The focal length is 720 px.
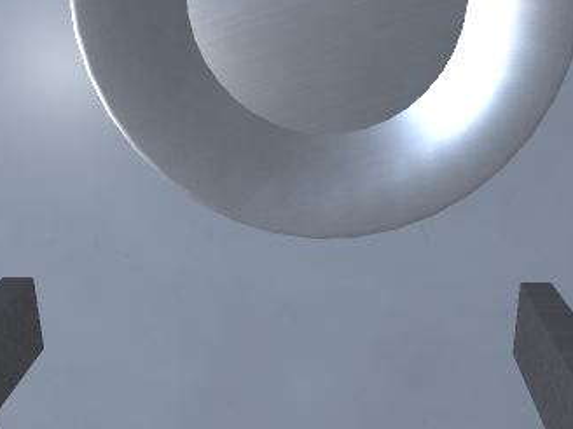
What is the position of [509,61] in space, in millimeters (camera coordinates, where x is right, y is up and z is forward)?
(100, 68, 317)

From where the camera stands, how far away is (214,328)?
385 millimetres

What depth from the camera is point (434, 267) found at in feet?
1.200

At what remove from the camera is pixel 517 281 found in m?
0.365

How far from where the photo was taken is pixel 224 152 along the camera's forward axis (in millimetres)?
341

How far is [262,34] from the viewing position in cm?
32.9

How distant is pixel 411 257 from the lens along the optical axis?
1.196 ft

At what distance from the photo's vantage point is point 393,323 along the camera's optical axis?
0.378 meters

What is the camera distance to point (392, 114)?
33.7 cm

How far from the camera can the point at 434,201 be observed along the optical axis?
0.334 m
